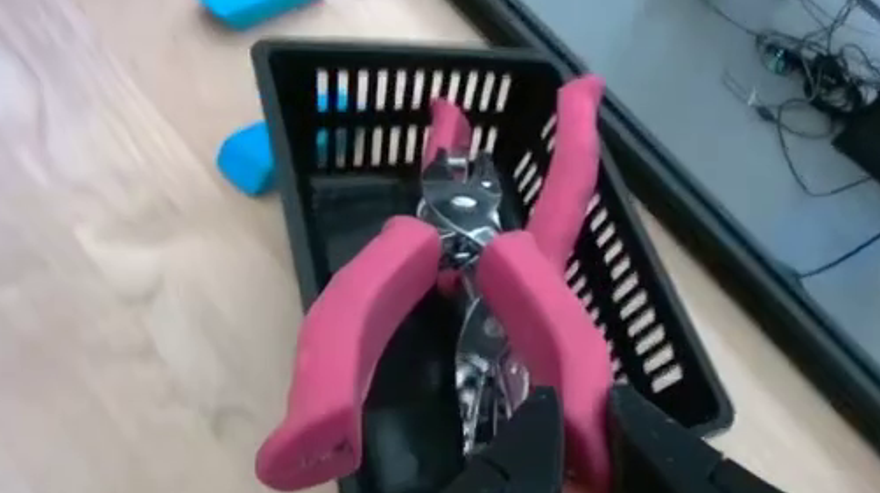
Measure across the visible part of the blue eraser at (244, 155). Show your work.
Real size ≈ 2.4 cm
Edges: (239, 133), (255, 196)
Apparent size = sqrt((255 - 239)^2 + (196 - 133)^2) = 65 px
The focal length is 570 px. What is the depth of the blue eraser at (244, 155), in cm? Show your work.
Depth = focal length * real size / apparent size = 570 * 2.4 / 65 = 21.0 cm
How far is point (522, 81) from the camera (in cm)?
22.2
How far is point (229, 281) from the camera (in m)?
0.195
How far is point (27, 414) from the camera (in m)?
0.158
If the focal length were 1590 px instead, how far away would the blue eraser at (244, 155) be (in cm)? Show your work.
Depth = focal length * real size / apparent size = 1590 * 2.4 / 65 = 58.7 cm
